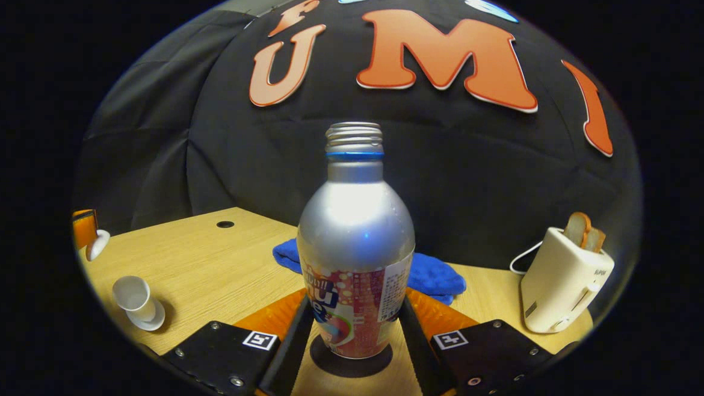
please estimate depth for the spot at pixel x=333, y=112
38.1 cm
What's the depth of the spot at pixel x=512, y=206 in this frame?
28.5 cm
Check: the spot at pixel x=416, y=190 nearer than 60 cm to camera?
yes
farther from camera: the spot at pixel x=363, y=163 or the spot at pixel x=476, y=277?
the spot at pixel x=476, y=277
